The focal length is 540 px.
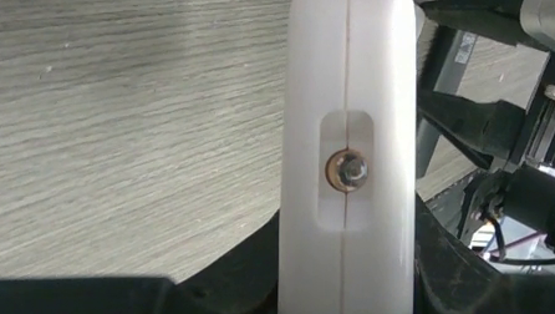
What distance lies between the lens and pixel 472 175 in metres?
0.500

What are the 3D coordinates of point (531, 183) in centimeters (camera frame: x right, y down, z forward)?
(26.9, 2.9, 53.6)

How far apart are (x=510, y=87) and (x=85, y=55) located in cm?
41.5

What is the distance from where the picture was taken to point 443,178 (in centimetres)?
45.2

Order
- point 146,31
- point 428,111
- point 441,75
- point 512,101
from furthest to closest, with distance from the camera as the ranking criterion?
point 512,101 → point 441,75 → point 428,111 → point 146,31

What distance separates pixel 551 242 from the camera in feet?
1.685

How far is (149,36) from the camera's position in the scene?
0.197 meters

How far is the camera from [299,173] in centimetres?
7.6

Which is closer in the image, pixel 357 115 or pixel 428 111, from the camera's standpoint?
pixel 357 115

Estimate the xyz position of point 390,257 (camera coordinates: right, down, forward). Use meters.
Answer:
(0.016, 0.014, 0.074)

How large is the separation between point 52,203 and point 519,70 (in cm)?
42.5

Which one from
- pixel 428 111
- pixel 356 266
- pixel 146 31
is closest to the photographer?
pixel 356 266

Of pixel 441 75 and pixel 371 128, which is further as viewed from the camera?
pixel 441 75

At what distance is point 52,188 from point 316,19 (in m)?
0.150

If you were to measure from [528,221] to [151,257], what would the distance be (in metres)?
0.428

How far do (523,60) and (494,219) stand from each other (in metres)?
0.172

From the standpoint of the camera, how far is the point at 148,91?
0.680ft

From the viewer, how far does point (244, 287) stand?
78 millimetres

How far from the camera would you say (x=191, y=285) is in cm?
8.1

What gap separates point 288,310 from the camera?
0.076m

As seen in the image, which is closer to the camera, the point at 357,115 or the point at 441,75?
the point at 357,115

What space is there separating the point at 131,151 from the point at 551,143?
0.539 feet

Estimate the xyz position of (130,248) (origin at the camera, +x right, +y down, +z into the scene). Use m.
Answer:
(-0.059, 0.037, 0.236)
